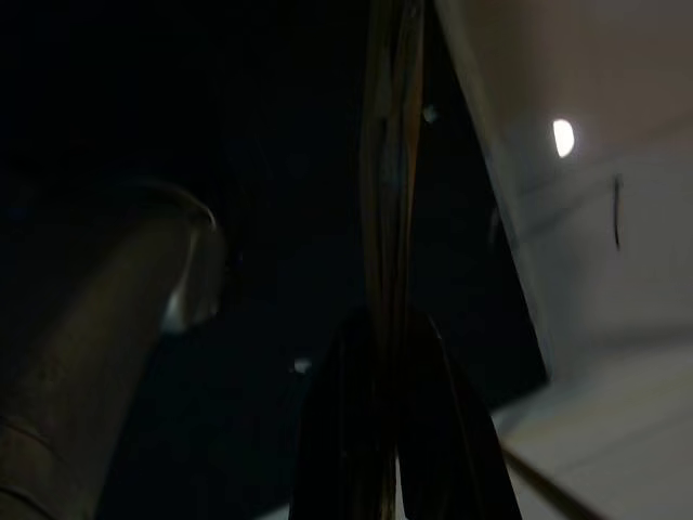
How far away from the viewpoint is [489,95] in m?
0.55

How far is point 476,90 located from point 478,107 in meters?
0.02

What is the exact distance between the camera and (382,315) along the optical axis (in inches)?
3.43

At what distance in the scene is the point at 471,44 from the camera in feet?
1.72

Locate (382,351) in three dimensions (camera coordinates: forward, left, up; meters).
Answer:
(0.082, -0.007, -0.018)

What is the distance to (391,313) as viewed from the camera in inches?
3.42

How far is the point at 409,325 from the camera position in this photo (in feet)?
0.28

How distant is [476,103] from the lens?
1.784ft

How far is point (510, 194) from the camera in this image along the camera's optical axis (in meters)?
0.58

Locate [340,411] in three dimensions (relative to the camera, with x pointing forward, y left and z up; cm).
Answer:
(7.0, 0.1, -2.5)

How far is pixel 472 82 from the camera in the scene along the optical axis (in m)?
0.54

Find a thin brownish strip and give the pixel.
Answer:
[390, 194]
